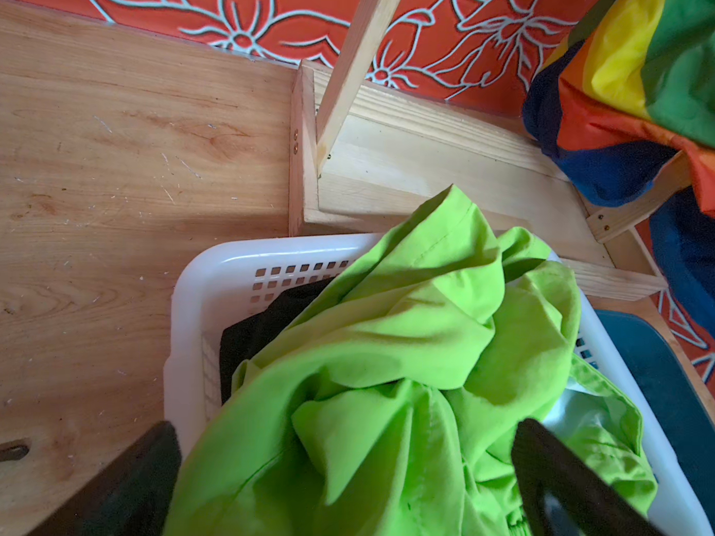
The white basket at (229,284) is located 14.7 cm from the end effector's fingertips.
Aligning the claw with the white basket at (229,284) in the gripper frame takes 7.2 cm left and 3.4 cm down.
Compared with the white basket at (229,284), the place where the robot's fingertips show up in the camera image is lower.
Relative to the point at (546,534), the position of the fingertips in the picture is higher.
